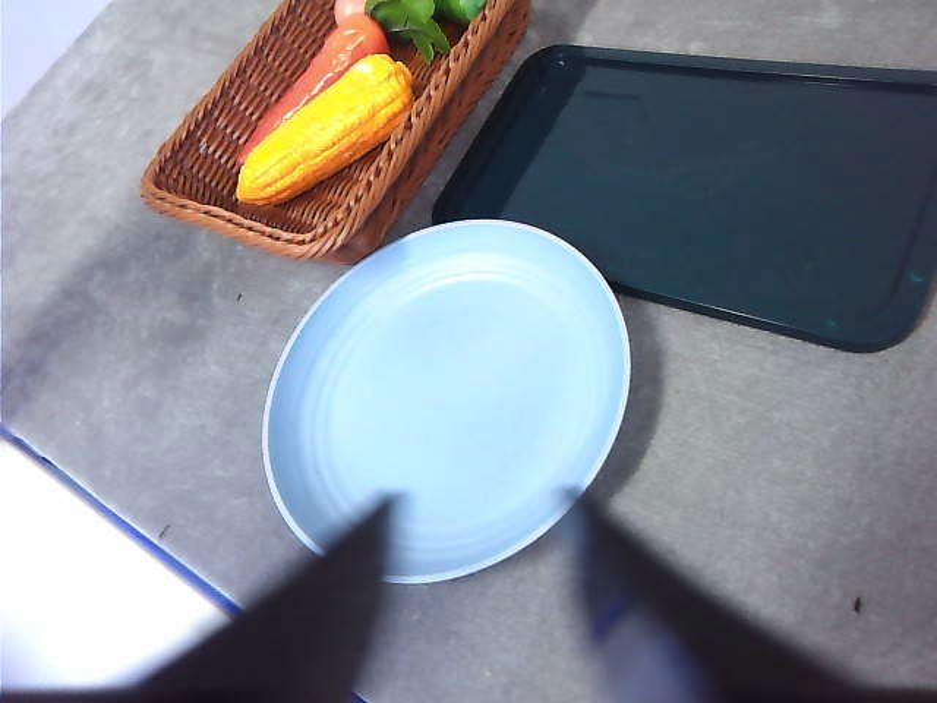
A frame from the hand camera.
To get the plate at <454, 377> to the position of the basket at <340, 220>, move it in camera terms 0.063 m to the left, 0.086 m up and 0.004 m forward.
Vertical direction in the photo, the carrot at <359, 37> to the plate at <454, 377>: down.
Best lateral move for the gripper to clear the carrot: right.
